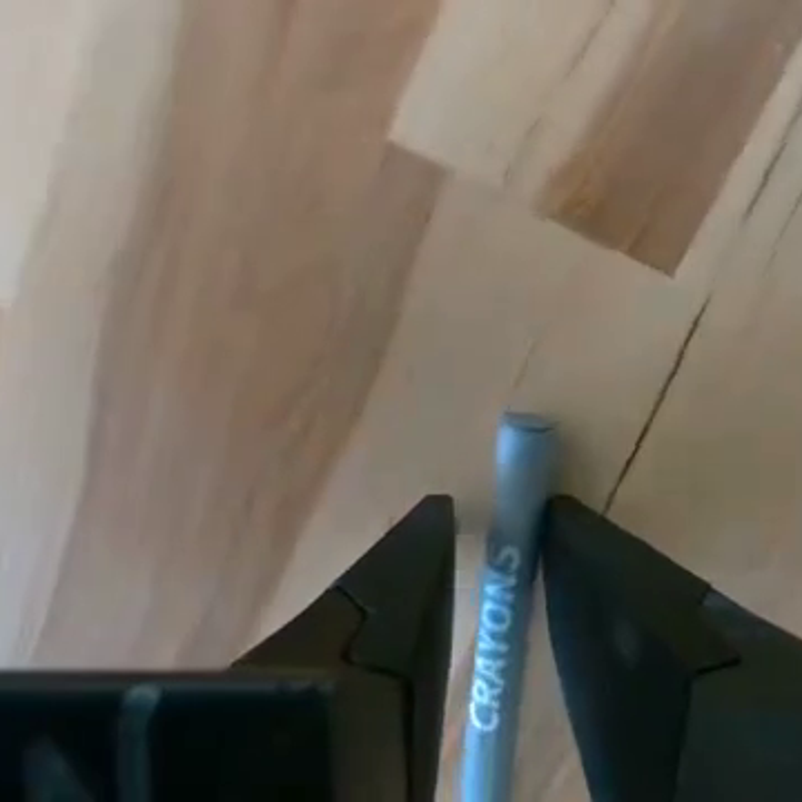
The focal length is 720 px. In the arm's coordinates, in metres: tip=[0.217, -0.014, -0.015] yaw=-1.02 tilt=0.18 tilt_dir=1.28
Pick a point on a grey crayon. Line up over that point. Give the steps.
Grey crayon: at (524, 455)
Spot straight below the gripper: (510, 532)
Offset right in the picture ~ 0.002 m
Offset up in the picture ~ 0.014 m
Picture right, in the arm's axes = (cos(yaw), sin(yaw)) = (cos(-1.02), sin(-1.02)) = (0.523, -0.852)
Picture up, in the arm's axes = (-sin(yaw), cos(yaw)) = (0.852, 0.523)
Move = offset right * picture right + offset up * picture up = 0.002 * (0.523, -0.852) + 0.014 * (0.852, 0.523) = (0.013, 0.006) m
Goal = tip + move = (0.217, -0.014) + (0.013, 0.006) = (0.230, -0.008) m
Length of the move = sqrt(0.013**2 + 0.006**2) = 0.014 m
Lined up before the move (within 0.02 m)? 0.014 < 0.02, so yes
